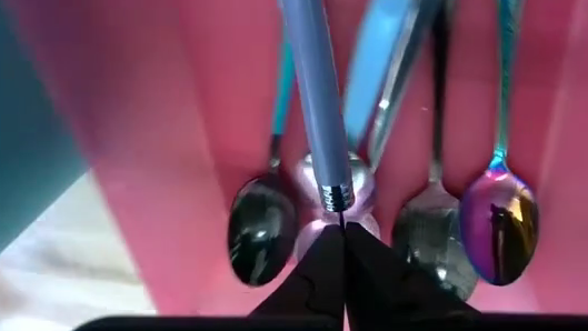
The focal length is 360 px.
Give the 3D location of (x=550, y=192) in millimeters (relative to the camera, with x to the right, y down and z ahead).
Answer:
(118, 12, 160)

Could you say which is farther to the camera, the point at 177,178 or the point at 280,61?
the point at 177,178

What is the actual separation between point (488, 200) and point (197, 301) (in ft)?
0.723

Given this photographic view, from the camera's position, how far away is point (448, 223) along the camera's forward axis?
0.169 metres

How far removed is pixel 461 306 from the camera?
0.060 m

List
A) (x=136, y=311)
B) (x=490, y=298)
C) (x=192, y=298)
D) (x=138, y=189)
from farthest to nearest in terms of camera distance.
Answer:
(x=136, y=311)
(x=192, y=298)
(x=138, y=189)
(x=490, y=298)

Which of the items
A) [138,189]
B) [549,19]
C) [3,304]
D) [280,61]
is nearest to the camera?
[549,19]

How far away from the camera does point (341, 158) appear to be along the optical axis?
0.312 ft

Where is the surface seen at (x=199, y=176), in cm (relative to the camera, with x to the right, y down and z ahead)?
(-5.6, 0.6, 21.6)

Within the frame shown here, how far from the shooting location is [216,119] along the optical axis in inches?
7.59

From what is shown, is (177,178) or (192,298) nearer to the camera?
(177,178)

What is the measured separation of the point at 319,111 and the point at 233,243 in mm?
121

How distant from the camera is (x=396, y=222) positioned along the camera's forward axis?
0.183m

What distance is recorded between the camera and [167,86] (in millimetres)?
191

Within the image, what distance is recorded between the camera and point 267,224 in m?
0.189

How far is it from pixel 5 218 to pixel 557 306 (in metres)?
0.266

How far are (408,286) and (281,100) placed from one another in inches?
4.85

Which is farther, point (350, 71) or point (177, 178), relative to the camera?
point (177, 178)

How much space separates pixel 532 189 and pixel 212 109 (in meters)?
0.160

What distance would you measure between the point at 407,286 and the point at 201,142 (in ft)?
0.521

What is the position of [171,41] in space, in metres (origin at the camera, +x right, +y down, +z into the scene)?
(-0.059, -0.060, 0.178)

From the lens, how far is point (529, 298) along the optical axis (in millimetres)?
191

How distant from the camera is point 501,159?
158mm
